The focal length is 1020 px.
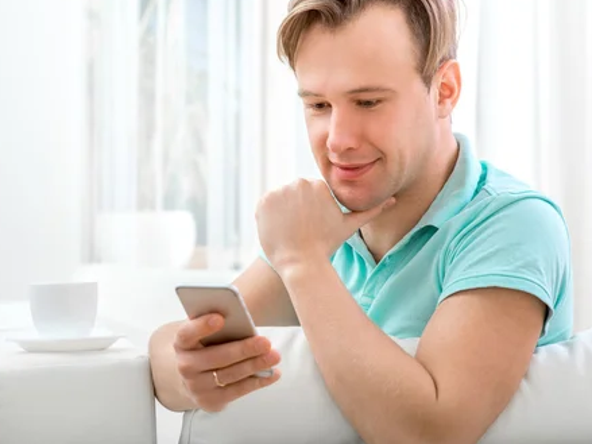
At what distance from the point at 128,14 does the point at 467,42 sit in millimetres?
1781

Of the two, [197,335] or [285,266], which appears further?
[285,266]

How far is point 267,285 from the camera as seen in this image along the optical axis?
146 cm

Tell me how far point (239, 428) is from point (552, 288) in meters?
0.38

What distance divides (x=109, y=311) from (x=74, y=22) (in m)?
1.23

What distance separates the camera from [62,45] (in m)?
4.17

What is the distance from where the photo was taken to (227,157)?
11.9 ft

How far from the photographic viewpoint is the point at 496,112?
2475 millimetres

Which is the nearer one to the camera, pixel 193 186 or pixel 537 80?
pixel 537 80

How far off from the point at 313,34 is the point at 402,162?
0.19 meters

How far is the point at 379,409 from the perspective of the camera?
100 centimetres

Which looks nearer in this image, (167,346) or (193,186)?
(167,346)

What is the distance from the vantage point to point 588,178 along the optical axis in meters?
2.28

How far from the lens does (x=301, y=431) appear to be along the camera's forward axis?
1007 millimetres

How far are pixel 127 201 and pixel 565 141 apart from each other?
207cm

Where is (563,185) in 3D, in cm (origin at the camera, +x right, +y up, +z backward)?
(60, 8, -231)

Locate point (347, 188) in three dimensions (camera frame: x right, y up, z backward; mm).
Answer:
(64, 42, -1294)

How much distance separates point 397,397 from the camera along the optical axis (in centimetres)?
101

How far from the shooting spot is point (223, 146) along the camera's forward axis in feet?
11.9

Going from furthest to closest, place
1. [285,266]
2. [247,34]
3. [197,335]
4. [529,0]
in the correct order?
[247,34] > [529,0] > [285,266] > [197,335]

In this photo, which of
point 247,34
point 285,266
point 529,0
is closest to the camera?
point 285,266

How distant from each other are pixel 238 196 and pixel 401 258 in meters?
2.33

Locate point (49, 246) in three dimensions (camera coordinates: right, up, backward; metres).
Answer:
(-1.00, -0.10, -4.14)
